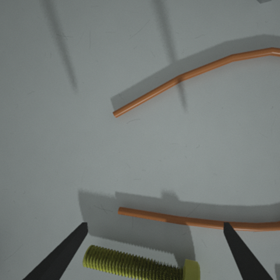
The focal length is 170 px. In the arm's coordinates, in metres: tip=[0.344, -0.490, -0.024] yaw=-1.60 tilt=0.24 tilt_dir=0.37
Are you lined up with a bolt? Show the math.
Bolt: pixel (137, 265)
Spot straight below the gripper: (162, 207)
Gap right in the picture ≈ -0.018 m
Gap up in the picture ≈ -0.040 m
Picture right, in the arm's axes = (cos(yaw), sin(yaw)) = (cos(-1.60), sin(-1.60)) = (-0.029, -1.000)
Picture up, in the arm's axes = (-sin(yaw), cos(yaw)) = (1.000, -0.029)
Move = gap right · picture right + gap up · picture up = -0.018 · (-0.029, -1.000) + (-0.040) · (1.000, -0.029) = (-0.039, 0.019) m
Target = tip + move = (0.344, -0.490) + (-0.039, 0.019) = (0.305, -0.471) m
Length of the move = √((-0.039)² + 0.019²) = 0.043 m
Lined up (within 0.02 m)? 0.043 ≥ 0.02, so no
